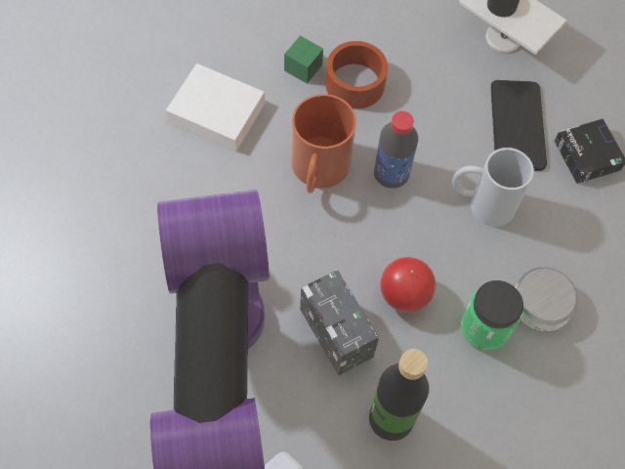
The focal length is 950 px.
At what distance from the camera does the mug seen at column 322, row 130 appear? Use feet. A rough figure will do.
Its depth is about 5 ft.
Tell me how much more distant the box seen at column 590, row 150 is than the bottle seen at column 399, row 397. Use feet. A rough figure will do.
1 ft more distance.
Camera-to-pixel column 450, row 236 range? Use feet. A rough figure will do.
The camera is 5 ft from pixel column 450, row 236.
